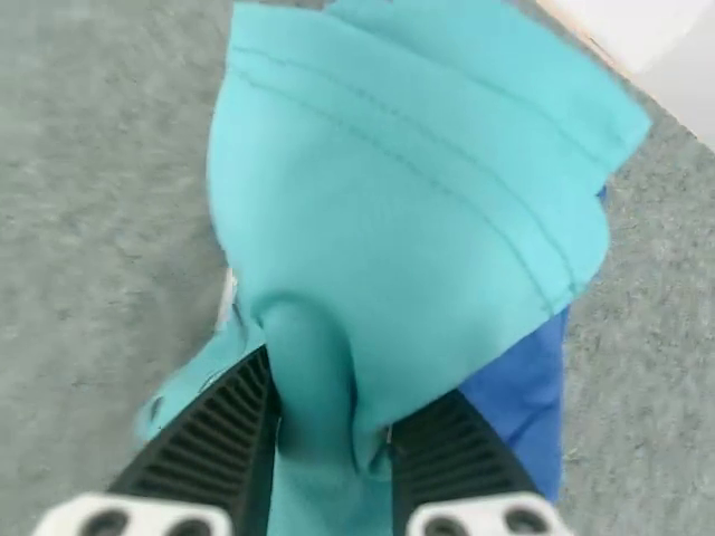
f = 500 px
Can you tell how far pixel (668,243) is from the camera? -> 277 mm.
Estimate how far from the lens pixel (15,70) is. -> Roughly 254 mm from the viewpoint.
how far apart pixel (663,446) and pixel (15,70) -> It comes to 378 mm.
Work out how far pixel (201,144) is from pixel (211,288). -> Looks like 75 mm.
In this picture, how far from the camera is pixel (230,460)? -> It's roughly 87 mm from the lens.
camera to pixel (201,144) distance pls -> About 257 mm.
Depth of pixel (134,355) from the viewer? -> 234 mm.
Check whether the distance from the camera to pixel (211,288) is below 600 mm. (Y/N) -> Y.
